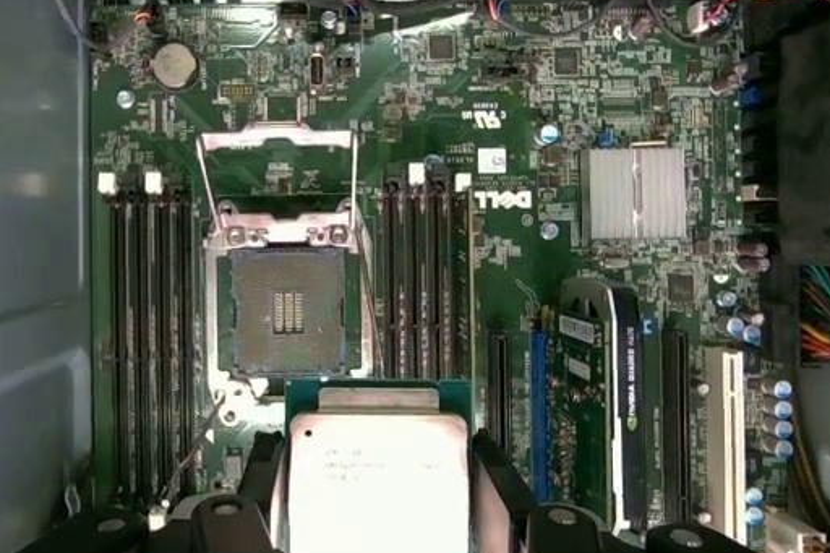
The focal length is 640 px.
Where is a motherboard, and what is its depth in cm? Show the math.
Pixel: (449, 197)
Edge pixels: (93, 275), (756, 275)
Apparent size = 756 - 93 = 663 px
Real size ≈ 30.7 cm
Depth = focal length * real size / apparent size = 640 * 30.7 / 663 = 29.6 cm
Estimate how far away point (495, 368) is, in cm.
29.3
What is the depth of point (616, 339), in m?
0.227
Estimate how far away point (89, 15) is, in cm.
29.6
